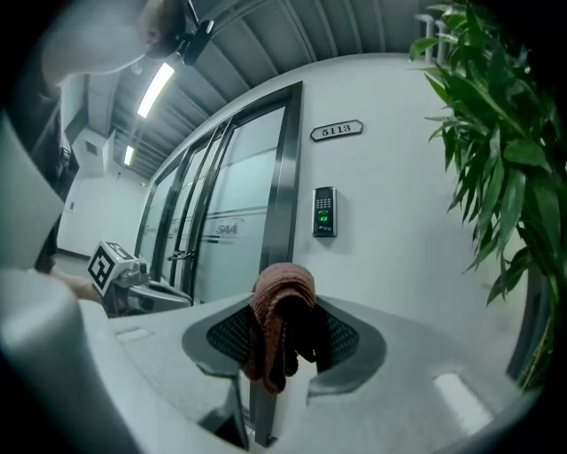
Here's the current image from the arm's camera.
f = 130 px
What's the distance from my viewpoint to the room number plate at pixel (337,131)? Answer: Somewhere near 0.558 m.
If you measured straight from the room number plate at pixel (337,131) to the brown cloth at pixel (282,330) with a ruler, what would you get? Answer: The distance is about 0.770 m.
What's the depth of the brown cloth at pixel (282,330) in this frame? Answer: Around 0.078 m.
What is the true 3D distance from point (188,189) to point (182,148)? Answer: ~1.680 m
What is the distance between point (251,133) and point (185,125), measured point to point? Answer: 2.300 m
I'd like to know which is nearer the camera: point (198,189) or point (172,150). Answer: Point (198,189) is in front.
